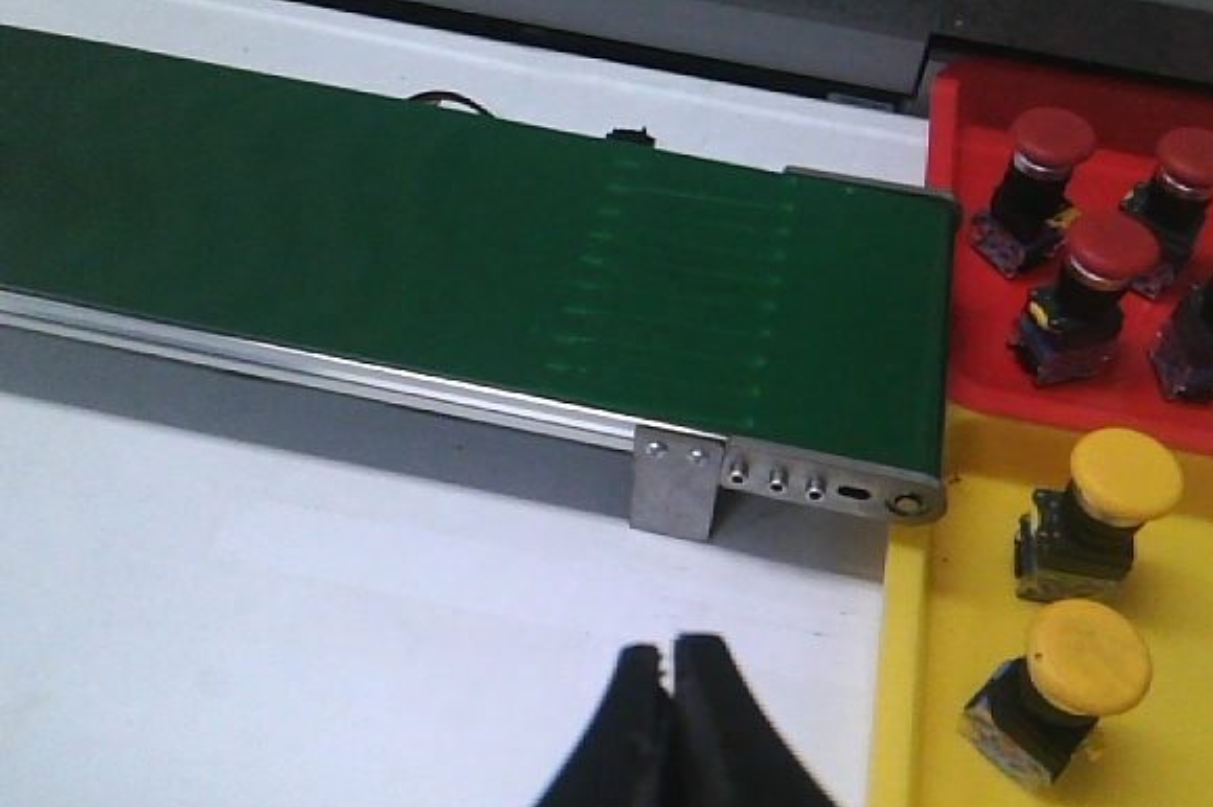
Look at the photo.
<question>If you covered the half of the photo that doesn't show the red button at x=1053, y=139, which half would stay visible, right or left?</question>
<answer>Right.</answer>
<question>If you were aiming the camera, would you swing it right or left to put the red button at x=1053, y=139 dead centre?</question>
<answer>Right.</answer>
